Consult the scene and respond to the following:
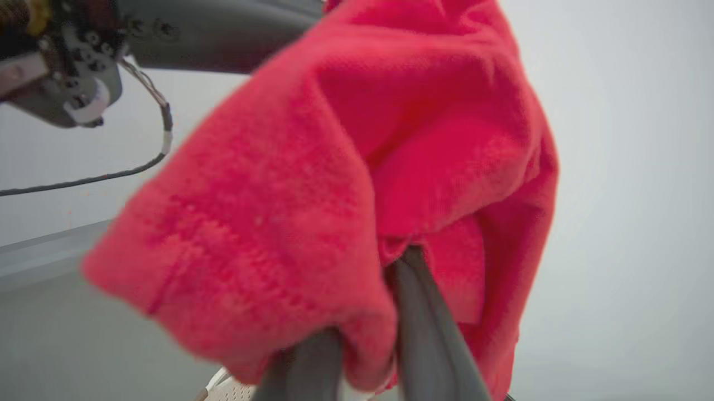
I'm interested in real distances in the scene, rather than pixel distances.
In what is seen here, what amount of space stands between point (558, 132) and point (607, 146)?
0.203ft

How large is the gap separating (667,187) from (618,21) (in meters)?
0.224

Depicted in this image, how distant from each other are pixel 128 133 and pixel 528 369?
931mm

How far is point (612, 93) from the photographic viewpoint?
0.356 metres

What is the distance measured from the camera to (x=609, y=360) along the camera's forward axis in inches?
15.78

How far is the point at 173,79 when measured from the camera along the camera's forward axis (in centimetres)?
59.9

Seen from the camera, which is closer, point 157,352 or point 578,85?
point 578,85

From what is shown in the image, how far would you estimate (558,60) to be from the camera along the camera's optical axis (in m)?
0.390

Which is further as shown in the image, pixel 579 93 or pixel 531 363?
pixel 531 363

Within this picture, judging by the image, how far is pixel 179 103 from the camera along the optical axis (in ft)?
2.017

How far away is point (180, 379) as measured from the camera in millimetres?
531

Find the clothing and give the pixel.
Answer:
[334,138]

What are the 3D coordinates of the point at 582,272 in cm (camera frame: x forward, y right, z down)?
(41.0, 33.9, 11.3)

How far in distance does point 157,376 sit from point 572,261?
0.769m

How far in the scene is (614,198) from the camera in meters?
0.371

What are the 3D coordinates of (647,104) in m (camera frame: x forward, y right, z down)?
(0.335, 0.367, -0.118)

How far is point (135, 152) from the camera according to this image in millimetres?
606

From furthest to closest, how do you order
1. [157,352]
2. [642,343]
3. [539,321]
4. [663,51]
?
1. [157,352]
2. [539,321]
3. [642,343]
4. [663,51]
